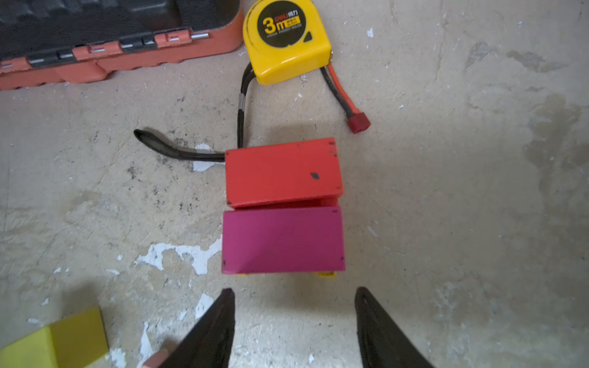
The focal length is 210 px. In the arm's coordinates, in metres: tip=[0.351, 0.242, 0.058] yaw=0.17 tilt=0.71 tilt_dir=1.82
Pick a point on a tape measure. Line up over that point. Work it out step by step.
Tape measure: at (285, 38)
Going straight down, the gripper lands at: (296, 280)
Offset right in the picture ≈ -0.005 m
Offset up in the picture ≈ 0.153 m
Picture right, in the arm's axes = (cos(yaw), sin(yaw)) = (cos(0.17), sin(0.17)) = (0.986, 0.169)
Picture up, in the arm's axes = (-sin(yaw), cos(yaw)) = (-0.169, 0.986)
Move = offset right × picture right + offset up × picture up = -0.005 × (0.986, 0.169) + 0.153 × (-0.169, 0.986) = (-0.031, 0.150) m
Goal = tip + move = (0.351, 0.242) + (-0.031, 0.150) = (0.320, 0.392) m
Distance to move = √((-0.031)² + 0.150²) = 0.153 m
Lined up already (within 0.02 m)? 0.153 ≥ 0.02, so no
